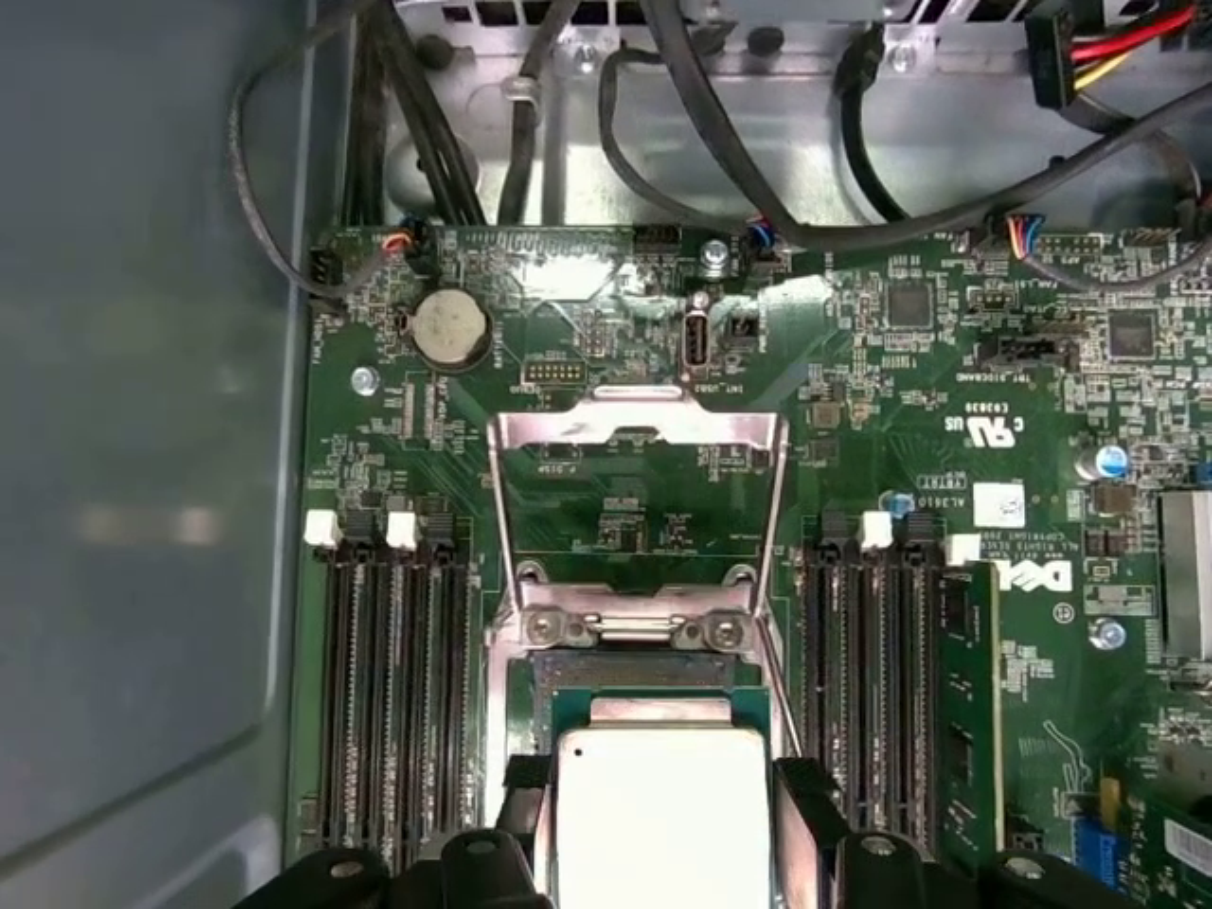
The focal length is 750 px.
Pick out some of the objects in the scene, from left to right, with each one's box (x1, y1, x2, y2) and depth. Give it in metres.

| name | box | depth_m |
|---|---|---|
| green motherboard | [288, 225, 1212, 905] | 0.195 |
| black RAM slot | [316, 553, 352, 847] | 0.196 |
| black cable | [341, 15, 386, 225] | 0.225 |
| black RAM slot | [360, 555, 394, 850] | 0.195 |
| black cable | [371, 0, 487, 225] | 0.219 |
| black RAM slot | [396, 566, 430, 871] | 0.193 |
| black RAM slot | [430, 562, 468, 831] | 0.195 |
| metal CPU socket bracket | [485, 386, 801, 822] | 0.189 |
| black cable | [496, 0, 579, 225] | 0.221 |
| black cable | [642, 0, 1212, 254] | 0.147 |
| black cable | [833, 25, 909, 222] | 0.212 |
| black RAM slot | [837, 545, 873, 829] | 0.190 |
| black RAM slot | [856, 551, 892, 829] | 0.189 |
| black RAM slot | [882, 547, 913, 833] | 0.187 |
| black RAM slot | [905, 544, 943, 848] | 0.187 |
| black cable | [1023, 237, 1212, 294] | 0.189 |
| black power connector | [1025, 0, 1078, 110] | 0.162 |
| black cable | [1059, 93, 1203, 205] | 0.184 |

